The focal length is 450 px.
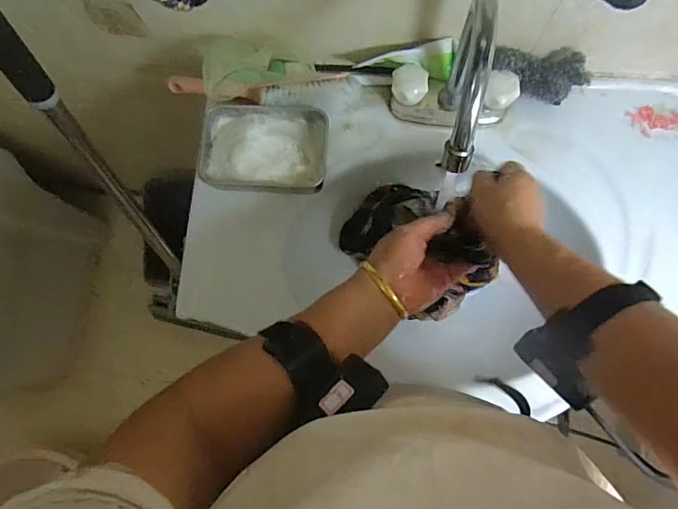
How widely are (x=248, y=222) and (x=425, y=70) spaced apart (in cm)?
26.9

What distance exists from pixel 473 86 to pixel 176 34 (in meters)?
0.354

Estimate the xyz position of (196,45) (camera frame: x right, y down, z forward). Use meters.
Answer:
(-0.161, -0.236, 0.512)

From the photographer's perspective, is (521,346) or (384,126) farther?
(384,126)

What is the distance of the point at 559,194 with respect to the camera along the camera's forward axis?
21.04 inches

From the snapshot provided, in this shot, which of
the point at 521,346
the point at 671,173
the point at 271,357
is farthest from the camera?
the point at 671,173

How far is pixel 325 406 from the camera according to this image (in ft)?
1.004

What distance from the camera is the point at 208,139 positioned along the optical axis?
534 millimetres

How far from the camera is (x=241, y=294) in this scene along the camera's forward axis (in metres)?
0.538

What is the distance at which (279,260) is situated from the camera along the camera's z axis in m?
0.540

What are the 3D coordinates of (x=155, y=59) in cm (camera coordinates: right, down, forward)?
(-22.9, -24.4, 56.7)

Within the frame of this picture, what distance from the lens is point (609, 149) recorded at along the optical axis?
535mm

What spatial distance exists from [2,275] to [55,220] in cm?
17.2

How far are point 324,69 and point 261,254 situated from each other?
231 millimetres

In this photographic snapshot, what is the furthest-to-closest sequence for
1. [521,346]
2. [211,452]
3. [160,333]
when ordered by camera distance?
[160,333]
[521,346]
[211,452]

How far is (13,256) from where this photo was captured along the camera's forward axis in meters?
0.974

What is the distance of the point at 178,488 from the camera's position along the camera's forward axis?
245 millimetres

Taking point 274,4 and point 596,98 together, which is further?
point 596,98

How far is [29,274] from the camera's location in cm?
101.9

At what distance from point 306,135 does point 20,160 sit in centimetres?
78.6

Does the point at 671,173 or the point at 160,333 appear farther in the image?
the point at 160,333

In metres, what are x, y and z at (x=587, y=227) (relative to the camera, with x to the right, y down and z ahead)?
(0.285, -0.030, 0.520)

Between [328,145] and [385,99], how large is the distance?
9.0cm
